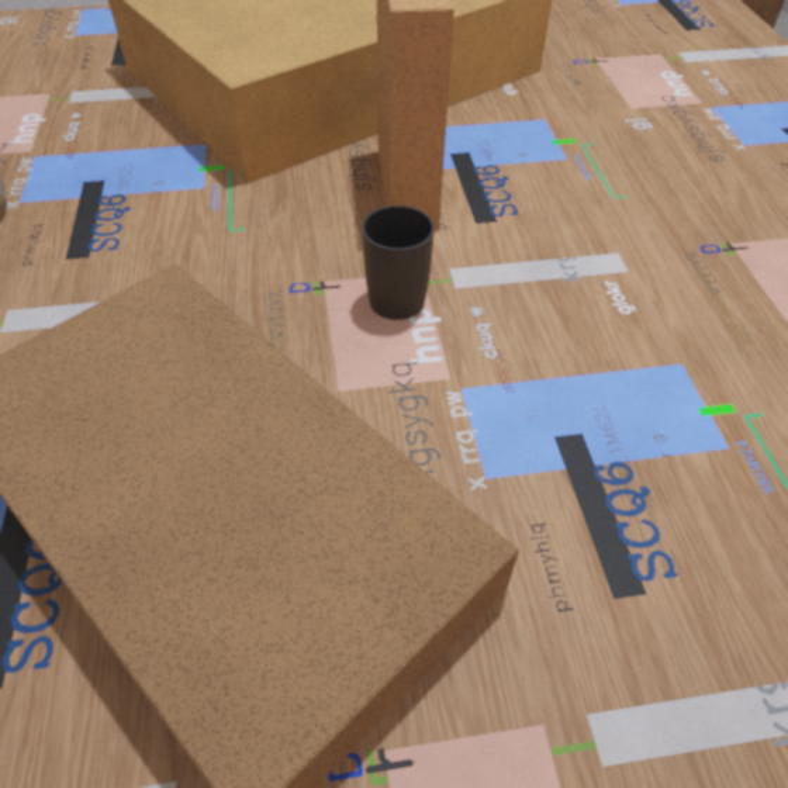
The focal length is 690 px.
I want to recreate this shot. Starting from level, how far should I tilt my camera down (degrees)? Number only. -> 50
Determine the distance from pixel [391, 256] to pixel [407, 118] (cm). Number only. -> 8
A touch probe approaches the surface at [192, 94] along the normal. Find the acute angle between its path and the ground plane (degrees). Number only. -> 0
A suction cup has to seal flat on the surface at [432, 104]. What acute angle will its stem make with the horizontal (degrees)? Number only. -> 0
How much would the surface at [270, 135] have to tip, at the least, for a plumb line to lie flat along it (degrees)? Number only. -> 0
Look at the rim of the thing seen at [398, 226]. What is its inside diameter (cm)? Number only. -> 3
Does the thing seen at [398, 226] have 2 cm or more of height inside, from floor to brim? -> Yes.
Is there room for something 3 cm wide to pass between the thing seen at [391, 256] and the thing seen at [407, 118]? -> Yes.
